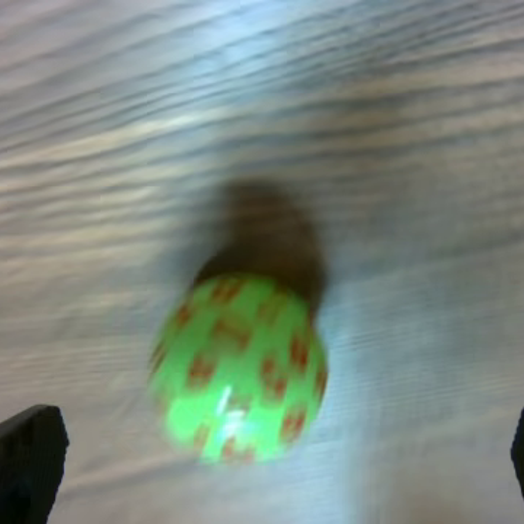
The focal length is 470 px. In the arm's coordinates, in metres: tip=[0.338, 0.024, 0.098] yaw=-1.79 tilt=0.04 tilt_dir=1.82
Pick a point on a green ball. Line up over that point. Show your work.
Green ball: at (239, 371)
Going straight down, the gripper lands at: (292, 233)
Gap right in the image ≈ -0.014 m
Gap up in the image ≈ -0.023 m
Image right, in the arm's axes = (cos(yaw), sin(yaw)) = (cos(-1.79), sin(-1.79)) = (-0.217, -0.976)
Image up, in the arm's axes = (-sin(yaw), cos(yaw)) = (0.976, -0.217)
Move = gap right × image right + gap up × image up = -0.014 × (-0.217, -0.976) + (-0.023) × (0.976, -0.217) = (-0.019, 0.019) m
Goal = tip + move = (0.338, 0.024) + (-0.019, 0.019) = (0.319, 0.043) m
Length of the move = √((-0.019)² + 0.019²) = 0.027 m
Lined up to begin with (within 0.02 m)? 0.027 ≥ 0.02, so no
